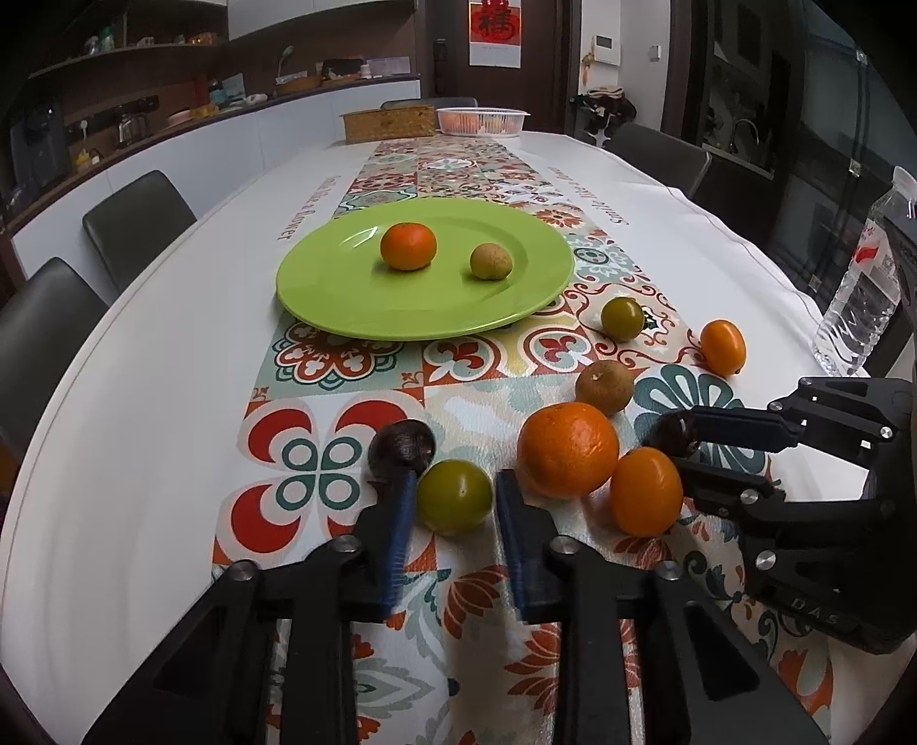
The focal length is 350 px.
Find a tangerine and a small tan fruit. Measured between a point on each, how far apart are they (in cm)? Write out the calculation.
Tangerine: at (408, 245), depth ≈ 22.8 cm
Small tan fruit: at (490, 261), depth ≈ 22.0 cm
Offset in the image plane ≈ 5.7 cm
Depth offset = 22.8 − 22.0 = 0.8 cm
Distance = √(offset in the image plane² + depth offset²) = √(5.7² + 0.8²) = 5.8 cm
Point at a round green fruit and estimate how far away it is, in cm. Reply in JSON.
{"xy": [454, 497], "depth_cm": 11.8}
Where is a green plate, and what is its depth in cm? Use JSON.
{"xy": [344, 298], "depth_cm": 21.9}
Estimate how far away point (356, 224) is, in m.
0.288
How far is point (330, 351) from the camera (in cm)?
19.8
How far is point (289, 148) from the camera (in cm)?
144.7
